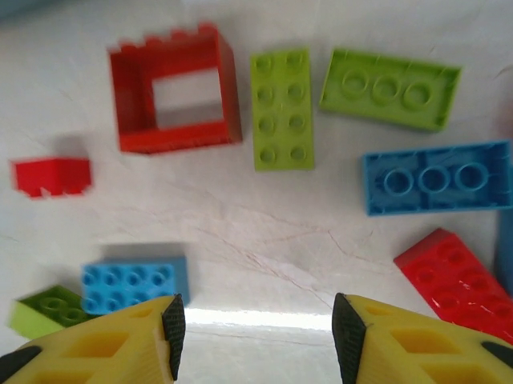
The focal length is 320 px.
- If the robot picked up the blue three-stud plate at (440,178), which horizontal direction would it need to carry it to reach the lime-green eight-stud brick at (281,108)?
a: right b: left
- b: left
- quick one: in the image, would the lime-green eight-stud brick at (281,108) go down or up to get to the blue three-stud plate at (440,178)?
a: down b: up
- a: down
